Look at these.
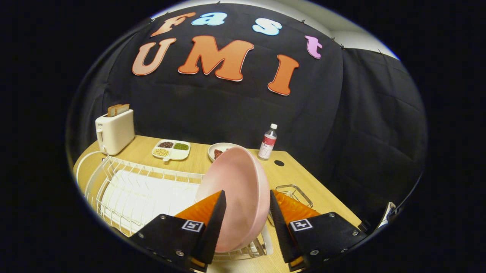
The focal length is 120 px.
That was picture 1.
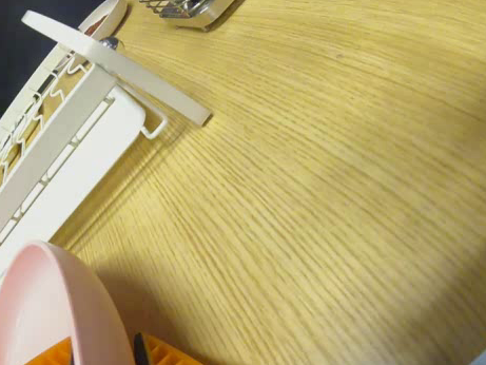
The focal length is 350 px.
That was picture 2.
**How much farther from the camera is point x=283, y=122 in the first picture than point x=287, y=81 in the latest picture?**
52.2 cm

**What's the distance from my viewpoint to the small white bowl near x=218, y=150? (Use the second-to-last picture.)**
56.6 cm

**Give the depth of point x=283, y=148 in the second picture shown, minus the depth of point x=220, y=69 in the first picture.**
-33.4 cm

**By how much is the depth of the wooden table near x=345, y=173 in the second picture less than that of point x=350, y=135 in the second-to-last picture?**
50.6 cm

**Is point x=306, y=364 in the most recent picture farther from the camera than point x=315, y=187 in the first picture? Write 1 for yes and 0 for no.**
0

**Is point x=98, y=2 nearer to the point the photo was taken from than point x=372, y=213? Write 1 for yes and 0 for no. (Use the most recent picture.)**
0

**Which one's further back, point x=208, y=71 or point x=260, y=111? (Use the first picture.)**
point x=260, y=111

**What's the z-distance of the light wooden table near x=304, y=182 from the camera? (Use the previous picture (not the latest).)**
44.1 cm

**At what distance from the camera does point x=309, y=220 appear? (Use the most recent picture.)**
14.6 cm

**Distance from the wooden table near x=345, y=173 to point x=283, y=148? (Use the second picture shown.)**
3.9 cm

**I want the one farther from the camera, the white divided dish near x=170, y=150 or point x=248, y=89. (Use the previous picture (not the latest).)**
point x=248, y=89

